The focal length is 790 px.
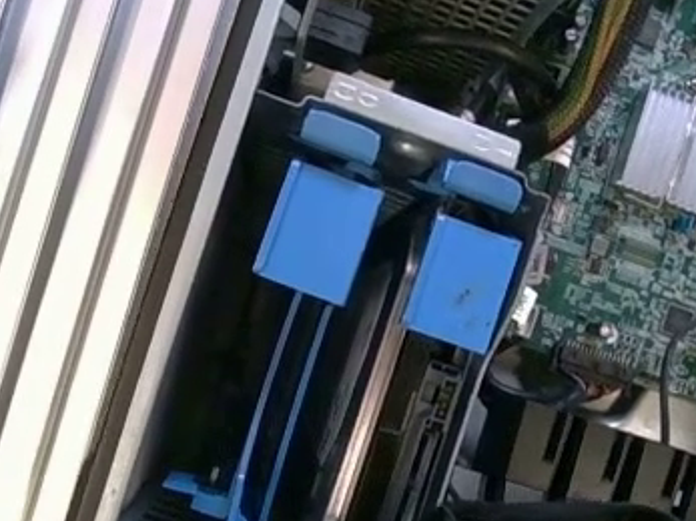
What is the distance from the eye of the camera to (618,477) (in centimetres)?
23.9

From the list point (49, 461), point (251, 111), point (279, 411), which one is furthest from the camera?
point (49, 461)

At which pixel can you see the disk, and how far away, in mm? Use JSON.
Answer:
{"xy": [406, 437], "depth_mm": 177}

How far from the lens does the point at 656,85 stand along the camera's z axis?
0.325 m

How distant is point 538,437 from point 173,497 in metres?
0.112

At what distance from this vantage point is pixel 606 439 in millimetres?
239

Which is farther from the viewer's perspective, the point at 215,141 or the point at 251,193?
the point at 251,193

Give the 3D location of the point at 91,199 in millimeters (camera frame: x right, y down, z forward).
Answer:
(-104, -24, 326)

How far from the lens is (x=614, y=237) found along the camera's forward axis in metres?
0.322

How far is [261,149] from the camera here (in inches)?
7.02

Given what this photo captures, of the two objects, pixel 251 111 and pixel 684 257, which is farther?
pixel 684 257

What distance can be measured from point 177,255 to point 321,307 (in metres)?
0.060

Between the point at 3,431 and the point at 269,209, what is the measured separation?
199 millimetres

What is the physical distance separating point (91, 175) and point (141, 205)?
2.3 centimetres

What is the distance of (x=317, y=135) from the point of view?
0.558 feet

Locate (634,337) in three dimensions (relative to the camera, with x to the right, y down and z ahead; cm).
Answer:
(11.8, 3.2, 32.0)

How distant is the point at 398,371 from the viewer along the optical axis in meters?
0.177

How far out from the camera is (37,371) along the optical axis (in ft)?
1.048
